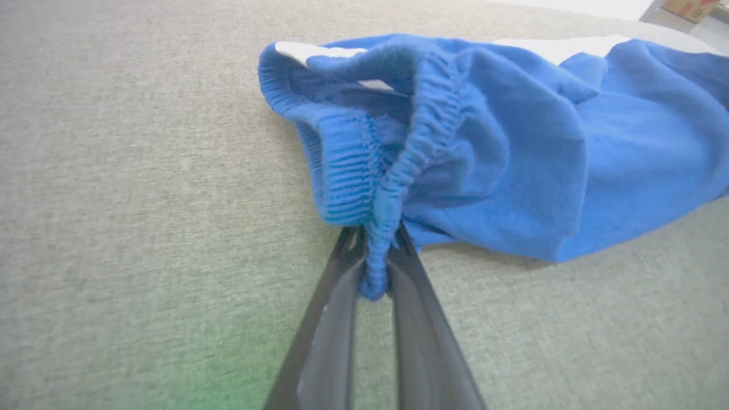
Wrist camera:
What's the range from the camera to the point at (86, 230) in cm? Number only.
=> 10.4
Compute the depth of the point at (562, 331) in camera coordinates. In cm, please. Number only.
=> 11.3
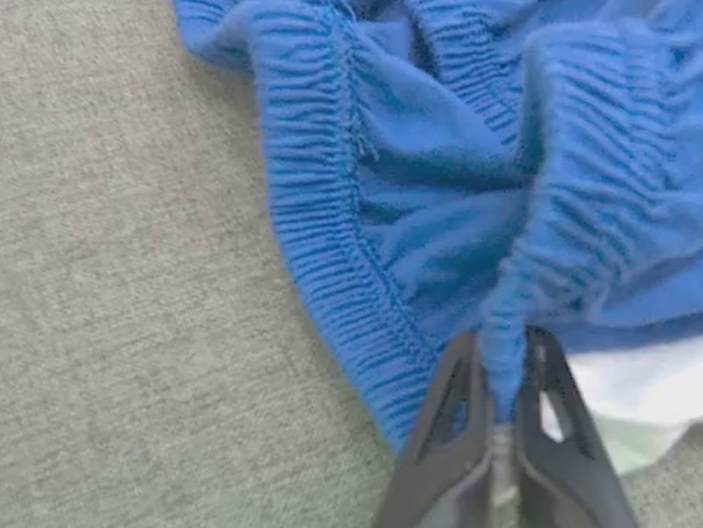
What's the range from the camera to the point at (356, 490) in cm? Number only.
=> 11.8
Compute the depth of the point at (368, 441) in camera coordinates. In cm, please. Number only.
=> 12.3
